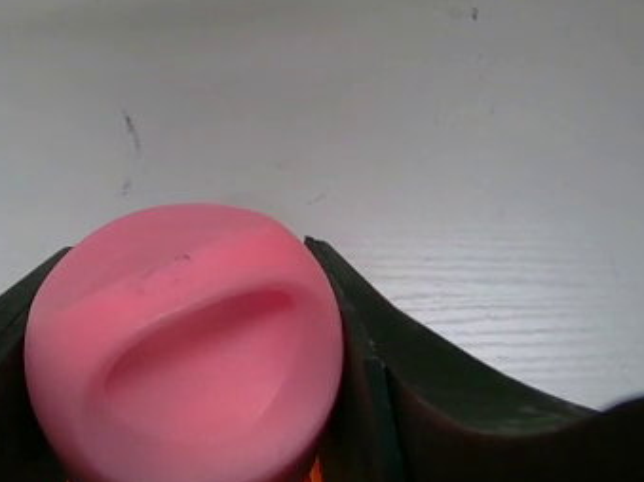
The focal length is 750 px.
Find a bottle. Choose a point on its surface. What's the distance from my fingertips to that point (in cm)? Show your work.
Where the fingertips would meet: pixel (197, 262), depth ~ 14.9 cm
Bottle: pixel (185, 331), depth ~ 9.9 cm
Ahead = object depth - fingertip depth = 9.9 - 14.9 = -5.0 cm
Right of the fingertips ~ 0.0 cm
Down from the fingertips ~ 0.3 cm
Distance = sqrt(ahead**2 + right**2 + down**2) = sqrt((-5.0)**2 + 0.0**2 + 0.3**2) = 5.0 cm
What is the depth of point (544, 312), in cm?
30.3
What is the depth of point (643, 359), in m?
0.290
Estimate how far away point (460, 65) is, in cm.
35.3
